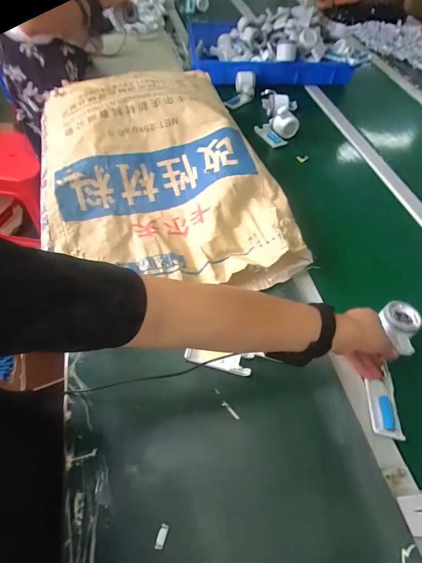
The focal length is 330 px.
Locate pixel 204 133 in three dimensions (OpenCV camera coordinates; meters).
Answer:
(-0.015, -0.350, 0.788)

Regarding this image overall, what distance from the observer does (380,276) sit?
1.295m

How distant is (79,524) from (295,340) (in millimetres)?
342

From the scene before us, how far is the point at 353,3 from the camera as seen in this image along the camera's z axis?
5.813 ft

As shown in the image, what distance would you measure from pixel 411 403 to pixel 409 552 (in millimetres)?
1361

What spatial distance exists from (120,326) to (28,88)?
1.236 m

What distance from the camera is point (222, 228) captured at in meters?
0.672

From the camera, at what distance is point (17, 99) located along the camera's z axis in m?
1.187

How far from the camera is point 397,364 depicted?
5.190ft

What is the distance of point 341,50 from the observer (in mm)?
1154

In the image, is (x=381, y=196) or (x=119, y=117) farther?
(x=381, y=196)

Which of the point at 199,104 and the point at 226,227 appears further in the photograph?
the point at 199,104

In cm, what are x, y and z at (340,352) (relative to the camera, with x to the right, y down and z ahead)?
(17.9, 9.9, 46.0)

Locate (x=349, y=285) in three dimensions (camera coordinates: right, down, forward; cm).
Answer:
(56.1, 1.6, 134.3)

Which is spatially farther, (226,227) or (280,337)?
(226,227)

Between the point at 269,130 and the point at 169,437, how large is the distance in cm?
86.8

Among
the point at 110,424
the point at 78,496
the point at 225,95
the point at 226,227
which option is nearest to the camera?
the point at 78,496

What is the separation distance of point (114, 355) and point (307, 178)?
0.797 metres

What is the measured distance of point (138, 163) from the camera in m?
0.758

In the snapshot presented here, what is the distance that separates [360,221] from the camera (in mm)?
1149

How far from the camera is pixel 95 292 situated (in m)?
0.285

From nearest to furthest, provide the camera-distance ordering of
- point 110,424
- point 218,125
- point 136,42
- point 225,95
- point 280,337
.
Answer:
point 280,337 → point 110,424 → point 218,125 → point 225,95 → point 136,42

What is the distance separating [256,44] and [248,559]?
150.5cm
